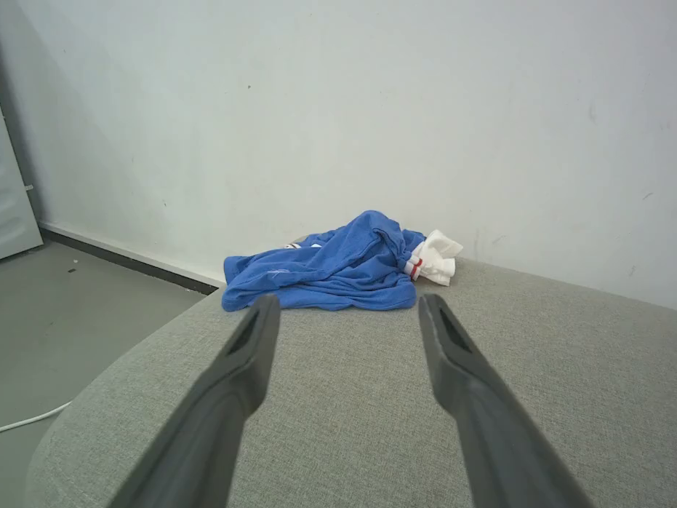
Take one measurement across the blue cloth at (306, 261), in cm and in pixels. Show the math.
Real size ≈ 23.2 cm
Opposite edges: (224, 262), (409, 260)
Size in pixels = sqrt((409 - 224)^2 + (262 - 260)^2) = 185 px
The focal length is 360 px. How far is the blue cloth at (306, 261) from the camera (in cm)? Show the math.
Distance from the camera = focal length * real size / size in pixels = 360 * 23.2 / 185 = 45.1 cm
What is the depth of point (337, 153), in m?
0.738
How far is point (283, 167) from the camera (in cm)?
80.5
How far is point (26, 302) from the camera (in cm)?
103.0
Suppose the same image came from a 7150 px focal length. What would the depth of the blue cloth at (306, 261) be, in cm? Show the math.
Distance from the camera = focal length * real size / size in pixels = 7150 * 23.2 / 185 = 896.6 cm
